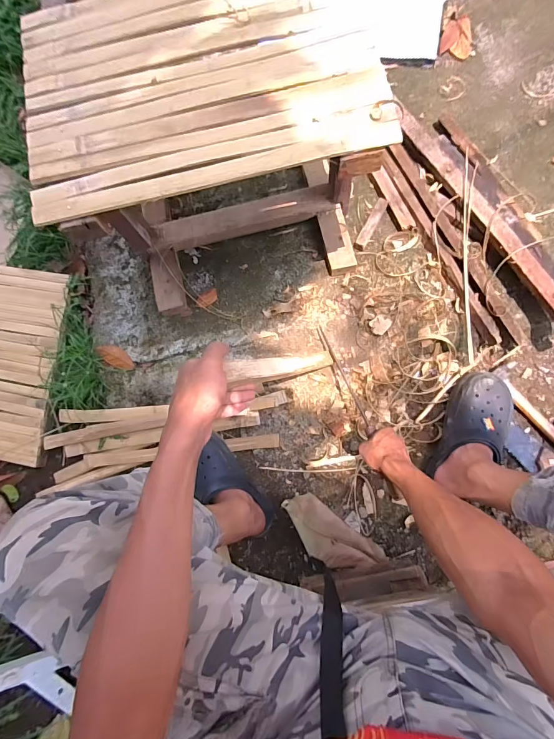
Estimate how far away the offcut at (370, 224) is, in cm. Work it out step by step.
Endpoints: (385, 199), (357, 249)
Actual size ≈ 12.7 cm
Size in the image = sqrt((385 - 357)^2 + (249 - 199)^2) = 57 px
Focal length ≈ 370 px
Depth = focal length * actual size / size in the image = 370 * 12.7 / 57 = 82.4 cm
